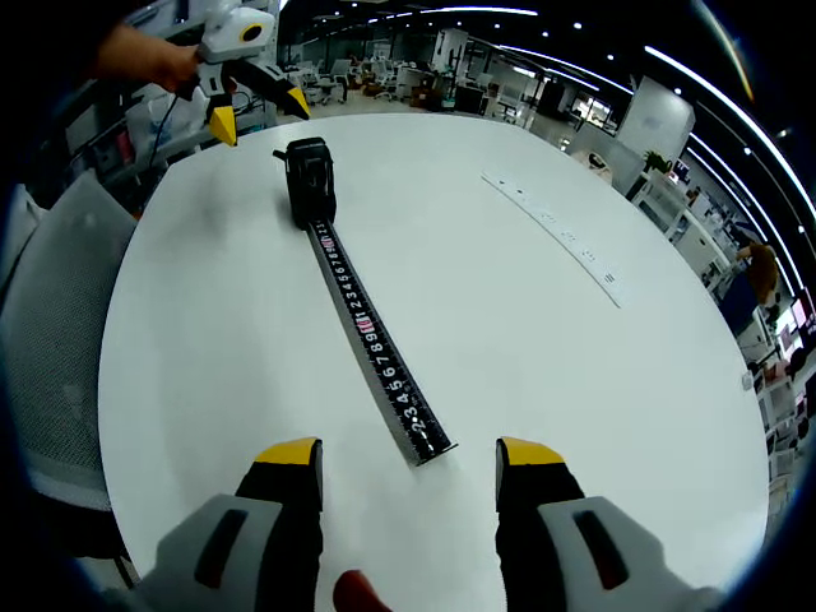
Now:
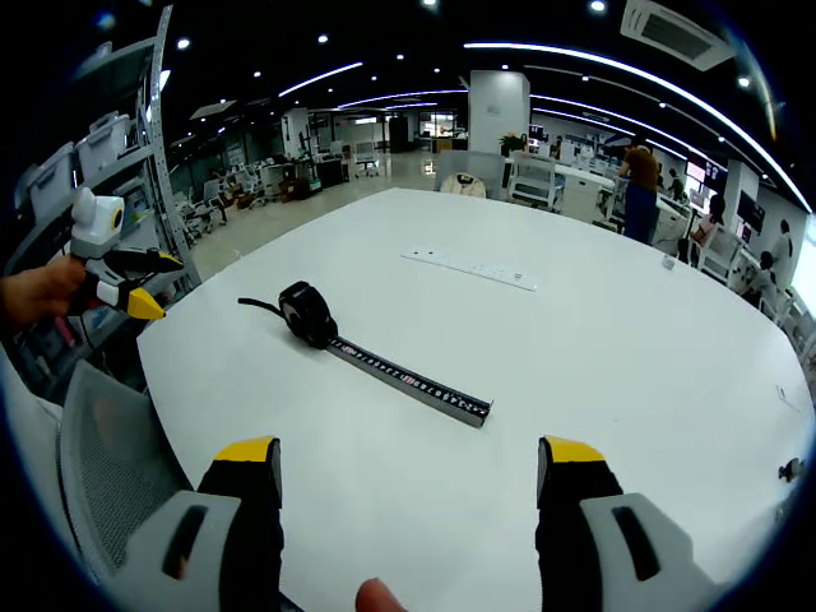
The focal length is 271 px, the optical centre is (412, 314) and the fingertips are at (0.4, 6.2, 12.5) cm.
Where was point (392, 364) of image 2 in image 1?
[364, 288]
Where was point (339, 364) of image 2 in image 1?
[308, 255]
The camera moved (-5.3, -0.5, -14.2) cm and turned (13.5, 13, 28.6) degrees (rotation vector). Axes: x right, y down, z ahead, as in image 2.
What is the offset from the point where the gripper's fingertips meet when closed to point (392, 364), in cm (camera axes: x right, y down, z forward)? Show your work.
Match in image 1: (364, 288)
Lens distortion: small
Without the rotation = (364, 288) rotated by (-13.5, -13, -28.6) degrees = (307, 395)
Shift in x = 307 - 392 = -85 px
Pixels from centre = 307 - 412 = -105 px
Depth = (focal length · move right - pixels from centre · move ahead) / shift = (271 · (-5.3) - (-105) · (-14.2)) / (-85) = (-1436.3 - 1491) / (-85) = -2927.3 / (-85) = 34.4 cm
Right of the camera = (x - centre x) · depth / focal length = (392 - 412) · 34.4 / 271 = -2.5 cm
Down from the camera = (y - centre y) · depth / focal length = (364 - 314) · 34.4 / 271 = 6.3 cm
From the fingertips = (right, down, depth) - fingertips = (-2.5, 6.3, 34.4) - (0.4, 6.2, 12.5) = (-2.9, 0.1, 21.9) cm
Between the fingers? no
